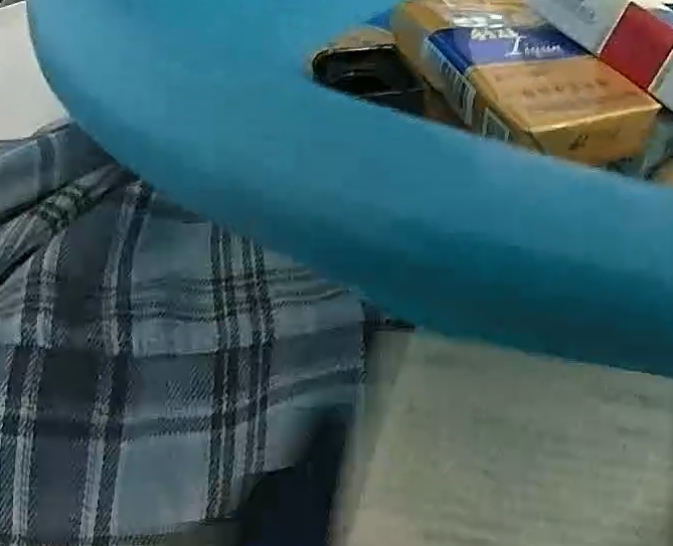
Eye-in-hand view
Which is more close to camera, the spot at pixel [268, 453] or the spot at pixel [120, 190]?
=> Closer: the spot at pixel [268, 453]
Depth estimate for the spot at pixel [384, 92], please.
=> Roughly 17.7 centimeters.
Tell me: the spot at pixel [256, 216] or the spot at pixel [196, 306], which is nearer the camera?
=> Going with the spot at pixel [256, 216].
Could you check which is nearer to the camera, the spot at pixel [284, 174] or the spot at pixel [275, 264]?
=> The spot at pixel [284, 174], I think.
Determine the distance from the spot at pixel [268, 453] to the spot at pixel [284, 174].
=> ~9.8 centimeters
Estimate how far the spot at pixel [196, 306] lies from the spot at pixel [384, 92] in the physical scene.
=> About 8.3 centimeters apart.
